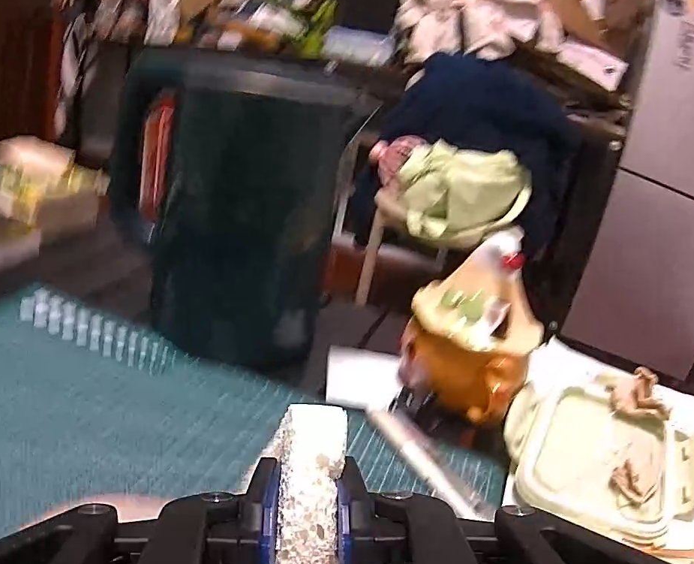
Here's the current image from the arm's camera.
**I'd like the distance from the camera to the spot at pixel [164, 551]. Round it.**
7 centimeters

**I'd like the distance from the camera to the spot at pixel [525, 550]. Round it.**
7 centimeters

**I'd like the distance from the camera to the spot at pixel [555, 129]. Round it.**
127 centimeters

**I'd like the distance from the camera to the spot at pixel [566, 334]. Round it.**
169 centimeters

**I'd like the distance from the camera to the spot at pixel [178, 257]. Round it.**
42 centimeters

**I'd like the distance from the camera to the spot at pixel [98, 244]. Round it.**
61 centimeters

